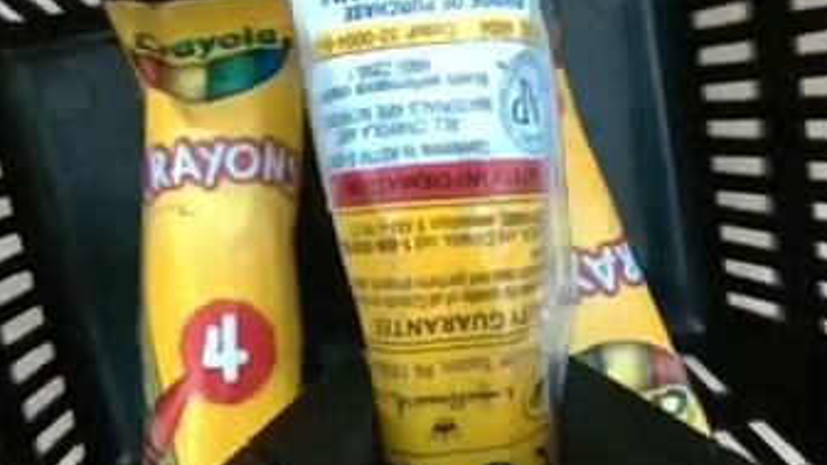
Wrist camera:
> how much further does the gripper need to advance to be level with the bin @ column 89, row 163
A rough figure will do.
0.05 metres.
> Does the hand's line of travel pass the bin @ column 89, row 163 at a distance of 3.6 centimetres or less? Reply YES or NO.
NO.
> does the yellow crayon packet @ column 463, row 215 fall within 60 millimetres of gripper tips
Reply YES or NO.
YES.
